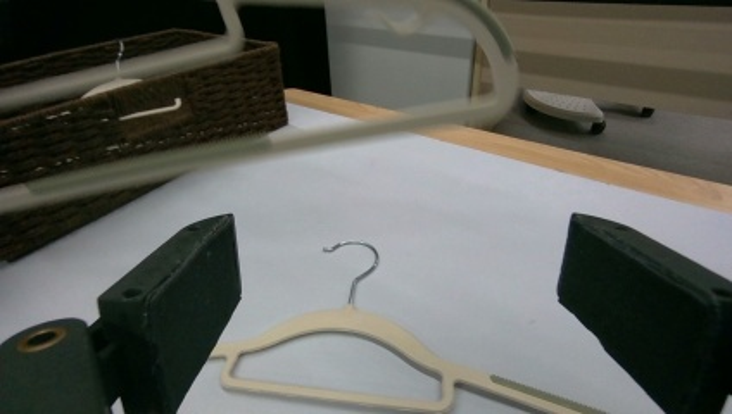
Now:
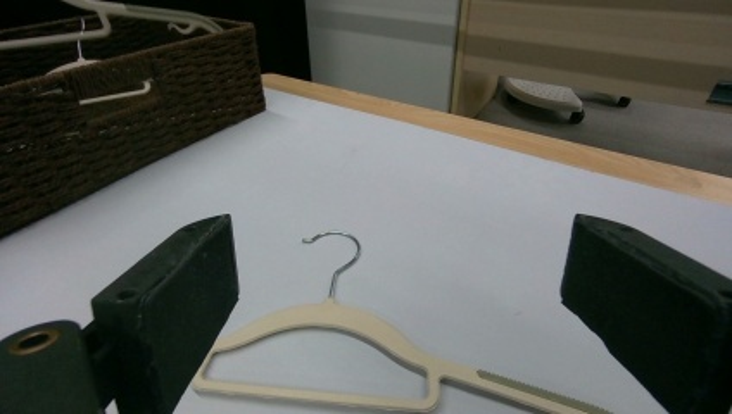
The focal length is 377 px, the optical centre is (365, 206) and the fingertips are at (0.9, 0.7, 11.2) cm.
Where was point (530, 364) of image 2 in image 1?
[542, 371]
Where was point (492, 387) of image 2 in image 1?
[504, 391]
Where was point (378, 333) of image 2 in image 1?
[396, 338]
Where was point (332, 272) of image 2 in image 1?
[351, 279]
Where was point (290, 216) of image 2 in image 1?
[312, 226]
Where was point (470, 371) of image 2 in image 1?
[483, 376]
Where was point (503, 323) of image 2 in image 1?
[516, 331]
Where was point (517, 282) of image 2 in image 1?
[530, 292]
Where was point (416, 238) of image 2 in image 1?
[433, 249]
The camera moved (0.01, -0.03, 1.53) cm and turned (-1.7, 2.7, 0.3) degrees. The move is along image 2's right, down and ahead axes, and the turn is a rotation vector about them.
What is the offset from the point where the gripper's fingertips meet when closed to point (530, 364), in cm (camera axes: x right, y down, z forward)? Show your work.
Same point in image 1: (542, 371)
Lens distortion: small
Without the rotation = (542, 371) rotated by (1.7, -2.7, -0.3) degrees = (520, 354)
Shift in x = 520 - 530 = -10 px
Pixels from centre = 520 - 365 = 155 px
Depth = (focal length * move right - pixels from centre * move ahead) / shift = (377 * 0.01 - 155 * 1.53) / (-10) = (3.77 - 237.15) / (-10) = -233.38 / (-10) = 23.3 cm
Right of the camera ~ 10.3 cm
Down from the camera ~ 9.9 cm
From the fingertips = (right, down, depth) - fingertips = (10.3, 9.9, 23.3) - (0.9, 0.7, 11.2) = (9.4, 9.2, 12.1) cm
Between the fingers? no
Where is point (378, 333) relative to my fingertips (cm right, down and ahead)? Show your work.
Same point in image 1: (396, 338)
Lens distortion: small
Without the rotation = (396, 338) rotated by (1.7, -2.7, -0.3) degrees = (379, 325)
Shift in y = 325 - 333 = -8 px, too small to triangulate
Depth ~ 25.2 cm
Right of the camera = (x - centre x) * depth / focal length = (378 - 365) * 25.2 / 377 = 0.9 cm
Down from the camera = (y - centre y) * depth / focal length = (333 - 206) * 25.2 / 377 = 8.5 cm
From the fingertips = (right, down, depth) - fingertips = (0.9, 8.5, 25.2) - (0.9, 0.7, 11.2) = (0.0, 7.8, 14.0) cm
Between the fingers? no
